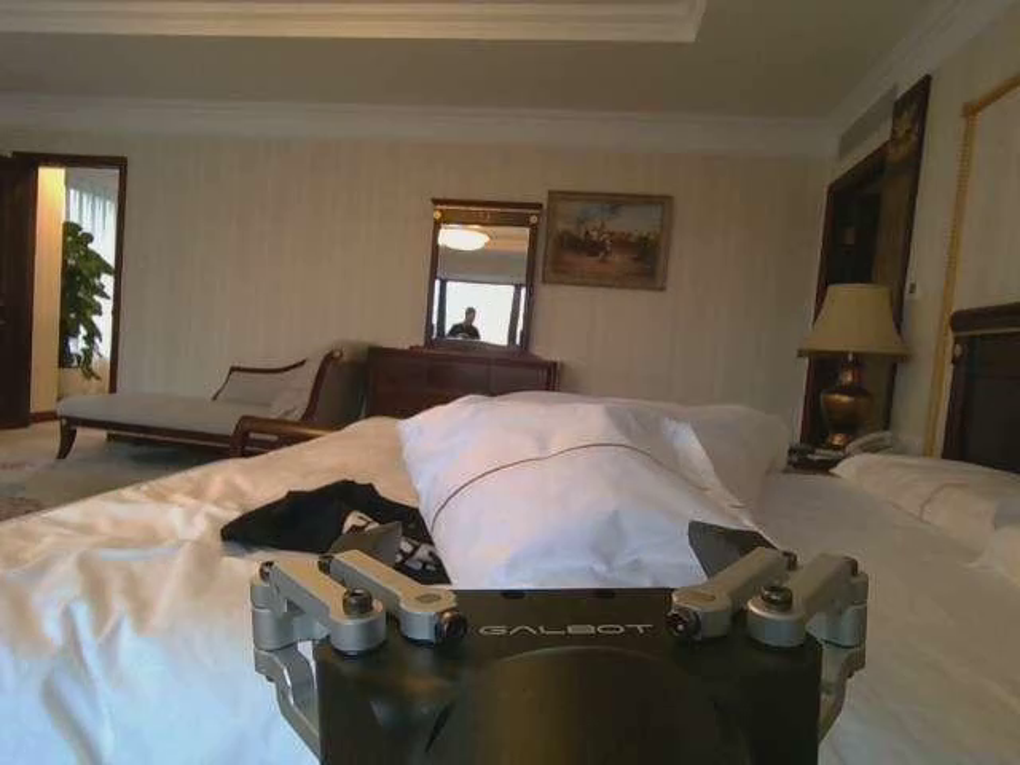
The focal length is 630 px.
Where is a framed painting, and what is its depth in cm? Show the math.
Position in the image: (608, 239)
Opposite edges: (547, 235), (668, 243)
Size in pixels = sqrt((668 - 547)**2 + (243 - 235)**2) = 121 px
Physical size ~ 77.0 cm
Distance = focal length * physical size / size in pixels = 630 * 77.0 / 121 = 400.9 cm
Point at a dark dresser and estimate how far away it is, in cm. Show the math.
Position in the image: (411, 381)
Opposite edges: (367, 382), (557, 382)
Size in pixels = 557 - 367 = 190 px
Physical size ~ 115.0 cm
Distance = focal length * physical size / size in pixels = 630 * 115.0 / 190 = 381.3 cm
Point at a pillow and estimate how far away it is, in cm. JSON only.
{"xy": [961, 498], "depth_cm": 150.1}
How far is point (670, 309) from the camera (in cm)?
400.5
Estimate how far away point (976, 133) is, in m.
2.298
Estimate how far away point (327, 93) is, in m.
3.979
